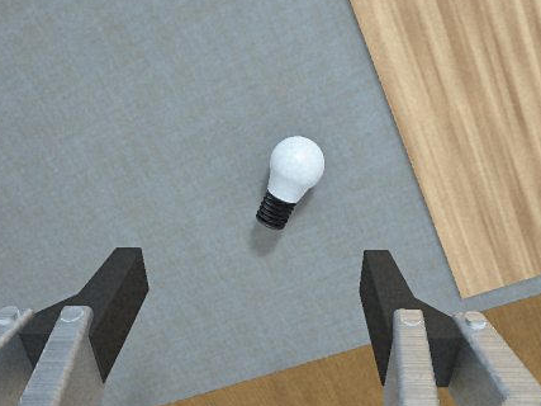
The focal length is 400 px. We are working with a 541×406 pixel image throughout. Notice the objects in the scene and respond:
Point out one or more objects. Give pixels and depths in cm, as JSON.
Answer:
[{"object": "bulb", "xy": [289, 179], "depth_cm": 19.0}]

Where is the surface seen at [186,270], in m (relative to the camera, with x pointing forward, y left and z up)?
(0.247, 0.051, -0.041)

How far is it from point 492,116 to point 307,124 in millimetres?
89

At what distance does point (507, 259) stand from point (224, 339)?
0.570 feet

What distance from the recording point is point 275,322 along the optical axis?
24.9 cm

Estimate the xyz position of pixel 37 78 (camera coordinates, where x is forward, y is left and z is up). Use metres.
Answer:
(0.221, 0.125, 0.067)

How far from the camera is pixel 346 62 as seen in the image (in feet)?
0.637

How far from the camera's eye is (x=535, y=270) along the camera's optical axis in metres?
0.211

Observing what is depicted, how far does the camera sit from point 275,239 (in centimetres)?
23.0

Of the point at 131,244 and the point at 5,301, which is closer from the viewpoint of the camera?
the point at 131,244

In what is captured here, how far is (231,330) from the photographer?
256 mm

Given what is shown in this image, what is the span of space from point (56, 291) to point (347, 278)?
0.617 ft

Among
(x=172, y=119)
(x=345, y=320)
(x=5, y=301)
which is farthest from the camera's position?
(x=5, y=301)

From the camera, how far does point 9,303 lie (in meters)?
0.276

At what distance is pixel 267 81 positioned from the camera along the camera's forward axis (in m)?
0.203

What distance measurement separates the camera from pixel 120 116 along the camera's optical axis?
22.1cm

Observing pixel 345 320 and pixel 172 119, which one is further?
pixel 345 320

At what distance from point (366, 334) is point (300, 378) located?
92.4 cm
